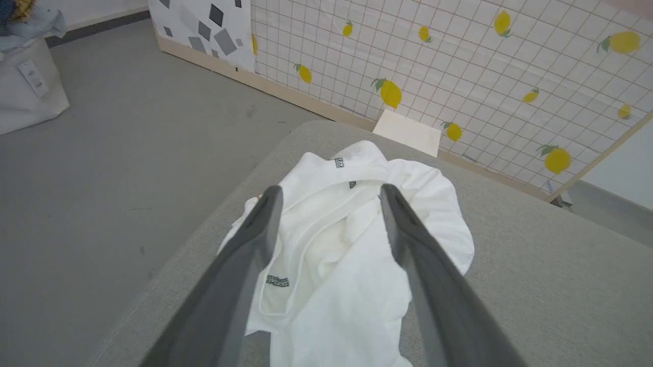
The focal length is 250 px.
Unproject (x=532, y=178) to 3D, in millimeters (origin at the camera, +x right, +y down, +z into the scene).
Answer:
(736, 19, 864)

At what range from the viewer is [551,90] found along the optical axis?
2.244 feet

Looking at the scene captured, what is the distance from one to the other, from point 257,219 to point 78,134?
108.1 cm

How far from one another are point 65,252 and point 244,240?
78.8 centimetres

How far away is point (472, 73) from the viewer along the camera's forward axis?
738 millimetres

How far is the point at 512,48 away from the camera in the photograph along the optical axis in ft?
2.168

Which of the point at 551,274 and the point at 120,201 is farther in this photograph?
the point at 120,201

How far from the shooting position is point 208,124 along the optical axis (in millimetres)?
931

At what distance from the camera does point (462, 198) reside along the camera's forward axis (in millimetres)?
358

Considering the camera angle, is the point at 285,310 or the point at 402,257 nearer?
the point at 402,257

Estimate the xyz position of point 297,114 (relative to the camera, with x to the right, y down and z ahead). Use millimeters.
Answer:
(-120, -253, 1060)

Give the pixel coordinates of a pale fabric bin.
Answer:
(25, 86)

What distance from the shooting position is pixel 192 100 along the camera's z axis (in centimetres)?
101.0

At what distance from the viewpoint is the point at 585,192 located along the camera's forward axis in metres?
0.988

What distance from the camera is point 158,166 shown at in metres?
0.765

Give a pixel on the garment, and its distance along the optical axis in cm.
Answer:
(342, 255), 19.9 cm

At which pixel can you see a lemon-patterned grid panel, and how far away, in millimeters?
(459, 66), 741 millimeters

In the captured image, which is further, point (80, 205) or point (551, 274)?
point (80, 205)

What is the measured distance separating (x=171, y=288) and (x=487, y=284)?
0.332m

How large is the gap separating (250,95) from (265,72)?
12.8 cm
